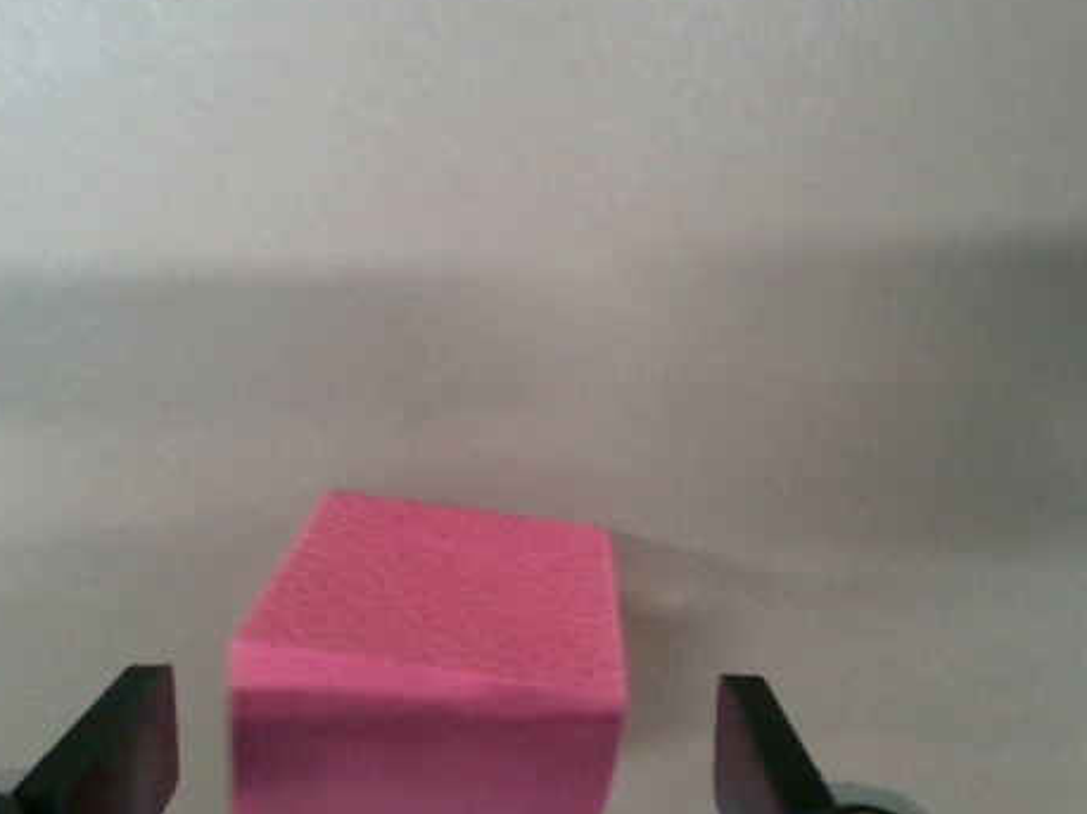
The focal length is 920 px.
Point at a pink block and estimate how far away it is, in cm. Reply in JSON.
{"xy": [428, 665], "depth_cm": 13.5}
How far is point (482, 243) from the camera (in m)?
0.18
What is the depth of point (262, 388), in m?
0.18
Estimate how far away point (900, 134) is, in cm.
16.9
